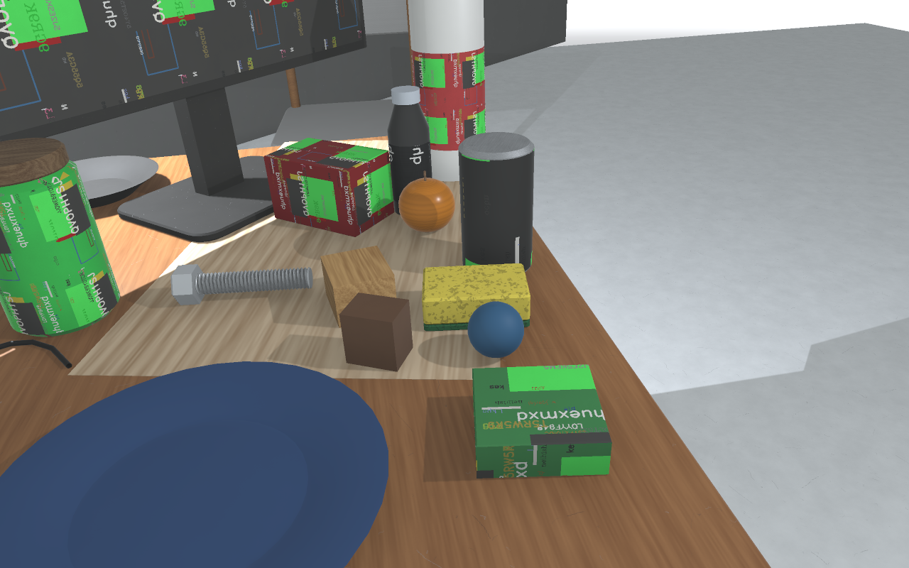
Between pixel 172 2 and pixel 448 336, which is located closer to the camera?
pixel 448 336

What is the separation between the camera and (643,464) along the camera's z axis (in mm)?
403

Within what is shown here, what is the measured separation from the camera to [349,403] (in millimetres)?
441

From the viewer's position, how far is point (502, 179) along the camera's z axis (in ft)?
1.819

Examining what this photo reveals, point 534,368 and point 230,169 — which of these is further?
point 230,169

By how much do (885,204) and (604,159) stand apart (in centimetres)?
105.9

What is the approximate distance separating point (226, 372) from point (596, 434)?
26.5 centimetres

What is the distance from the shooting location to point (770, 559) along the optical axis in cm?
111.9

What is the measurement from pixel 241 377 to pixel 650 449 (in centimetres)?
28.5

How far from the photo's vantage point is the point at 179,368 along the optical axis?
50.7cm

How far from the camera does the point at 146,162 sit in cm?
88.0

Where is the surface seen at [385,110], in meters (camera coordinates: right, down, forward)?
(-0.206, -0.522, 1.979)

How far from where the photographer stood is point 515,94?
3.926 m

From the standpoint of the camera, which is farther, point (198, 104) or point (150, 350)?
point (198, 104)

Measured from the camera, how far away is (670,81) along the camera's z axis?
4.051m

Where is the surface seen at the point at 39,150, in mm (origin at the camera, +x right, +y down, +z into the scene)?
(-324, -104, 515)

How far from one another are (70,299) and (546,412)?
0.402m
